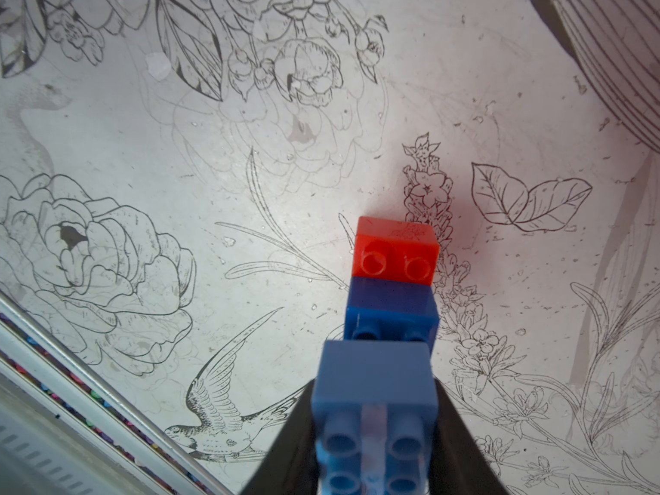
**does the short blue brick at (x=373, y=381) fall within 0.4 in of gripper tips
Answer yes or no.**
No.

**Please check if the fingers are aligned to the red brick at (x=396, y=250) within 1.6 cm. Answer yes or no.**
No.

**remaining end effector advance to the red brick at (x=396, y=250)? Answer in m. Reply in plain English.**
Moving straight along its axis, the tool tip reaches the level of the red brick at (x=396, y=250) after 0.031 m.

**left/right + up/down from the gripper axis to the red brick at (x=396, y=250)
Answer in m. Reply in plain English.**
In the gripper's own frame, pointing the fingers straight at the red brick at (x=396, y=250) calls for a shift of 0.008 m to the right and 0.034 m up.

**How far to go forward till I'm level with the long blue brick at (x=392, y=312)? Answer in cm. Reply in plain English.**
Measured along the approach axis, the fingertips are short of the long blue brick at (x=392, y=312) by 1.3 cm.

